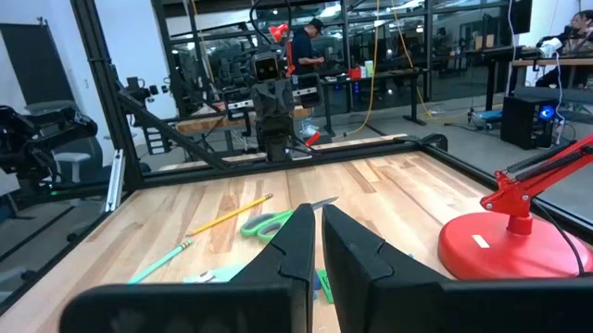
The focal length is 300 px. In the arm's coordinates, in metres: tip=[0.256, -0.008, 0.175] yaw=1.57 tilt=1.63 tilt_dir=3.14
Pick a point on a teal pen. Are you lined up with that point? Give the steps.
Teal pen: at (183, 245)
Going straight down, the gripper lands: below the picture
Error right in the picture ~ -0.206 m
Error up in the picture ~ 0.308 m
Picture right, in the arm's axes = (cos(yaw), sin(yaw)) = (cos(1.57), sin(1.57)) = (0.001, 1.000)
Picture up, in the arm's axes = (-sin(yaw), cos(yaw)) = (-1.000, 0.001)
Move = error right * picture right + error up * picture up = -0.206 * (0.001, 1.000) + 0.308 * (-1.000, 0.001) = (-0.308, -0.206) m
New position = tip + move = (0.256, -0.008) + (-0.308, -0.206) = (-0.052, -0.214) m
Distance to move = sqrt((-0.308)**2 + (-0.206)**2) = 0.371 m
Lined up (within 0.02 m)? 0.371 >= 0.02, so no
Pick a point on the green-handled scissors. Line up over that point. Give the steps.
Green-handled scissors: at (262, 227)
Going straight down, the gripper lands: below the picture
Error right in the picture ~ -0.083 m
Error up in the picture ~ 0.327 m
Picture right, in the arm's axes = (cos(yaw), sin(yaw)) = (cos(1.57), sin(1.57)) = (0.001, 1.000)
Picture up, in the arm's axes = (-sin(yaw), cos(yaw)) = (-1.000, 0.001)
Move = error right * picture right + error up * picture up = -0.083 * (0.001, 1.000) + 0.327 * (-1.000, 0.001) = (-0.327, -0.083) m
New position = tip + move = (0.256, -0.008) + (-0.327, -0.083) = (-0.071, -0.091) m
Distance to move = sqrt((-0.327)**2 + (-0.083)**2) = 0.337 m
Lined up already (within 0.02 m)? 0.337 >= 0.02, so no
